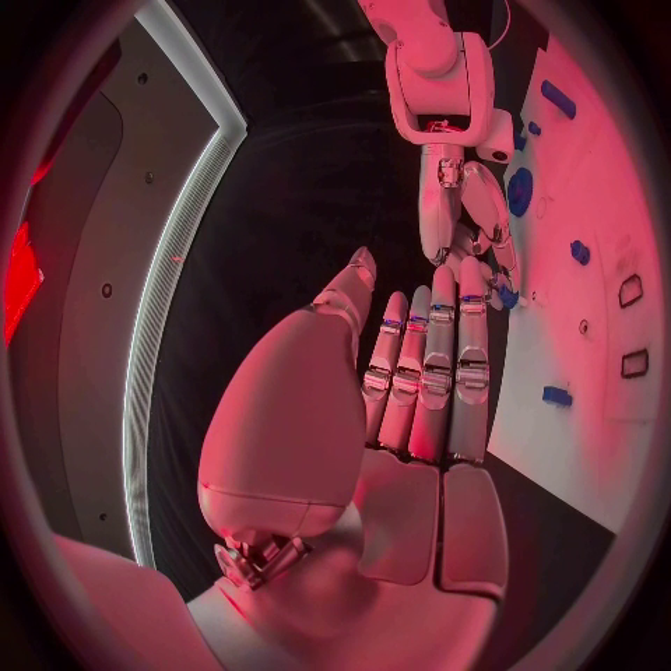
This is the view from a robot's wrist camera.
Operator: Looking at this photo, is the point at (387, 210) or the point at (200, 386) farther from where the picture was taken?
(A) the point at (387, 210)
(B) the point at (200, 386)
Robot: (B) the point at (200, 386)
Operator: Depth of the point at (413, 154) from the viewer?
(A) 35 in
(B) 54 in
(C) 15 in
(D) 23 in
Robot: (D) 23 in
Operator: How far does the point at (201, 520) lie from the point of view of this shot?
(A) 24 in
(B) 44 in
(C) 81 in
(D) 13 in
Robot: (A) 24 in
Operator: From this vantage point, how far off is the point at (347, 200)?
(A) 13 in
(B) 25 in
Robot: (B) 25 in
